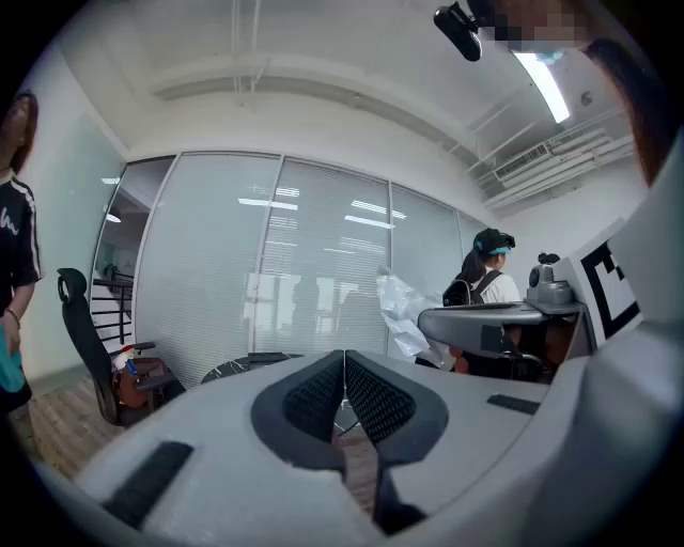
please estimate depth for the point at (328, 312) -> About 122 centimetres
Could you work out the distance between the point at (246, 193) and the point at (302, 252)? -> About 70 centimetres
Please identify which of the point at (302, 252) and the point at (479, 223) is nearest the camera. -> The point at (302, 252)
